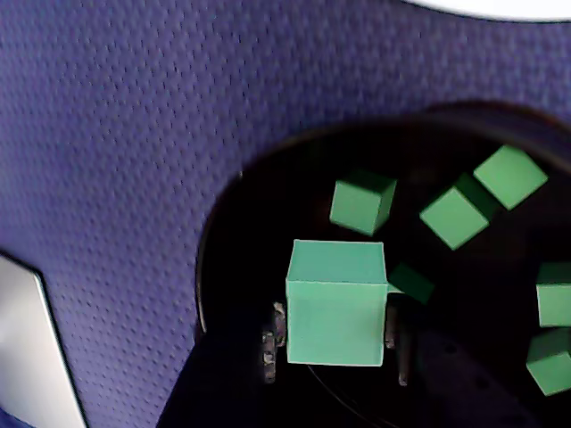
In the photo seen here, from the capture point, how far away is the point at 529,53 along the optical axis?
0.591 feet

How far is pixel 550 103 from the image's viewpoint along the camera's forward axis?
7.18 inches

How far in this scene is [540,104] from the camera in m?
0.18

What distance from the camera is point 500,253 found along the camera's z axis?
0.711 ft

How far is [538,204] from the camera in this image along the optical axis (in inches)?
7.89

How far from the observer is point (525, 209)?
0.20 metres
